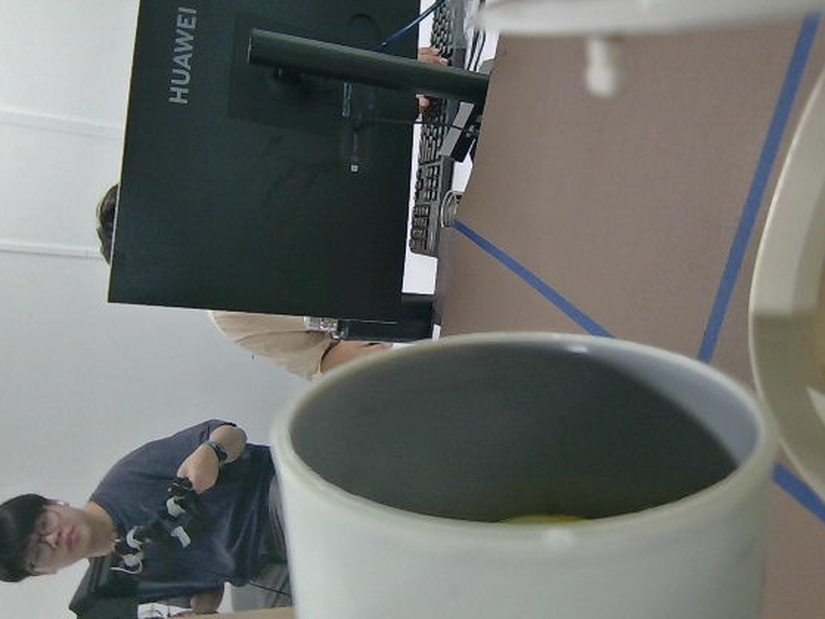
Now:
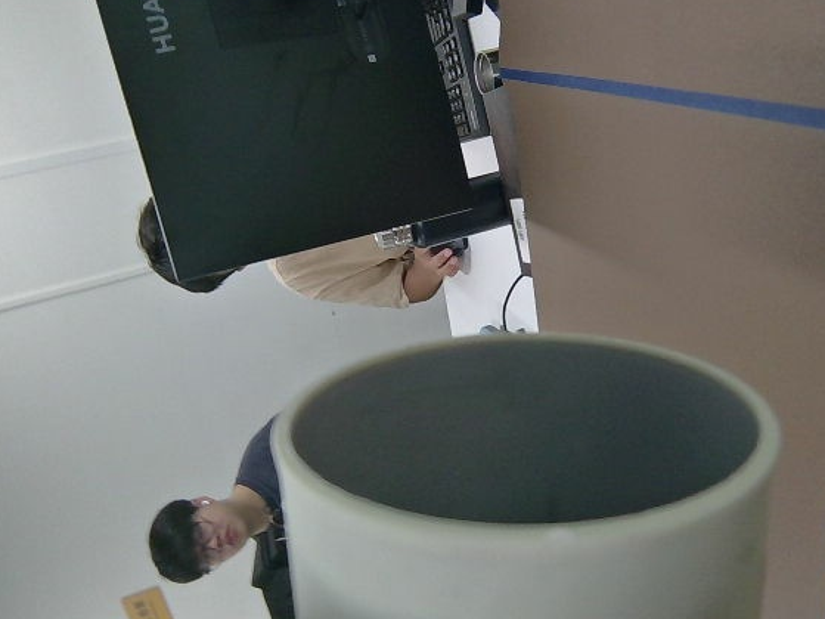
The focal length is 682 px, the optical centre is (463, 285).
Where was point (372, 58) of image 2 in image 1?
[355, 168]
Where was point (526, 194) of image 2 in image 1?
[444, 327]
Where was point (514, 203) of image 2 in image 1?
[436, 328]
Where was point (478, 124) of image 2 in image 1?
[434, 245]
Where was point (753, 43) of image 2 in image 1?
[626, 295]
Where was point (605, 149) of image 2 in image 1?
[510, 322]
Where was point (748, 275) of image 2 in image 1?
hidden
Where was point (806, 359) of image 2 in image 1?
hidden
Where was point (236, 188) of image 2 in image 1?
[192, 236]
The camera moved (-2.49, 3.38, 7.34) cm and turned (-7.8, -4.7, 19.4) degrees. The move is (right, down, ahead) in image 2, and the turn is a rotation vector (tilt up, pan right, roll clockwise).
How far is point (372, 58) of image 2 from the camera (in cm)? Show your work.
In image 1: (355, 168)
Lens distortion: small
With the camera's turn undone = (355, 168) rotated by (7.8, 4.7, -19.4) degrees = (360, 108)
Parallax in y = 108 - 58 = 50 px
Pixels from centre = 108 - 285 = -177 px
Depth = (focal length × move down - pixels from centre × move ahead) / parallax = (682 × 3.38 - (-177) × 7.34) / 50 = (2305.16 - (-1299.18)) / 50 = 3604.34 / 50 = 72.1 cm
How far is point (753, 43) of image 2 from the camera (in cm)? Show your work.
In image 1: (626, 295)
Lens distortion: small
With the camera's turn undone = (626, 295) rotated by (7.8, 4.7, -19.4) degrees = (666, 136)
Parallax in y = 136 - 43 = 93 px
Pixels from centre = 136 - 285 = -149 px
Depth = (focal length × move down - pixels from centre × move ahead) / parallax = (682 × 3.38 - (-149) × 7.34) / 93 = (2305.16 - (-1093.66)) / 93 = 3398.82 / 93 = 36.5 cm
